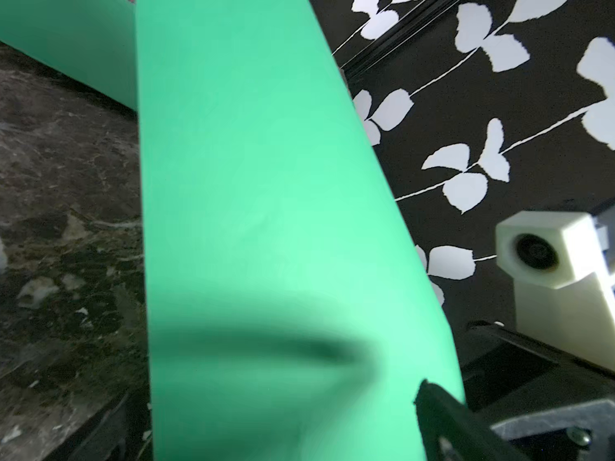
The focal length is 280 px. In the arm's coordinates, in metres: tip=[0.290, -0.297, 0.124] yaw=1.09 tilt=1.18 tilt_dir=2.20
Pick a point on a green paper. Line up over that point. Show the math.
Green paper: pixel (258, 239)
Spot straight below the gripper: (140, 399)
Gap right in the picture ≈ -0.030 m (measured parallel to the ground, though from here the point appears right of the landing spot)
Gap up in the picture ≈ 0.038 m
Picture right, in the arm's axes = (cos(yaw), sin(yaw)) = (cos(1.09), sin(1.09)) = (0.462, 0.887)
Picture up, in the arm's axes = (-sin(yaw), cos(yaw)) = (-0.887, 0.462)
Move = gap right · picture right + gap up · picture up = -0.030 · (0.462, 0.887) + 0.038 · (-0.887, 0.462) = (-0.048, -0.009) m
Target = tip + move = (0.290, -0.297) + (-0.048, -0.009) = (0.242, -0.306) m
Distance to move = √((-0.048)² + (-0.009)²) = 0.049 m
Lined up to begin with (within 0.02 m)? 0.049 ≥ 0.02, so no
